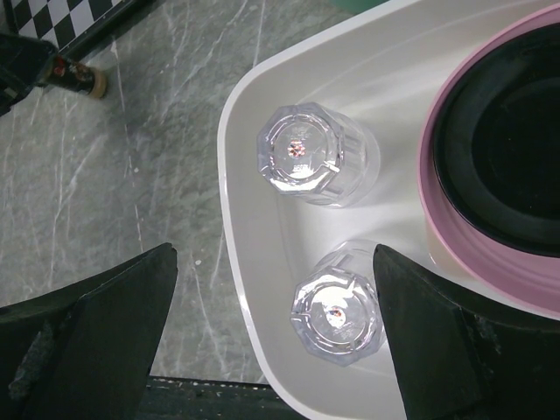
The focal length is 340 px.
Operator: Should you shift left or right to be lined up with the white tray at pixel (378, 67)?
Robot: Right
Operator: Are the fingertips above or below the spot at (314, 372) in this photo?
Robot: Above
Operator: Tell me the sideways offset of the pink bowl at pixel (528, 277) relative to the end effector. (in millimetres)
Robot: Right 169 millimetres
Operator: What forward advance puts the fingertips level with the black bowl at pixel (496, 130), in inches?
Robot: 4.5 inches
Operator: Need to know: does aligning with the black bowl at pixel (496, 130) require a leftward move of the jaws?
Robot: No
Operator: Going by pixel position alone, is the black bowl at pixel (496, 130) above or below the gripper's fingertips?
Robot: Above
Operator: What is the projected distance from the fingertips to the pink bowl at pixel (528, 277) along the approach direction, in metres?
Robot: 0.032 metres
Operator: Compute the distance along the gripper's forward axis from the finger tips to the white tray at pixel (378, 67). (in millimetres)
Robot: 182 millimetres
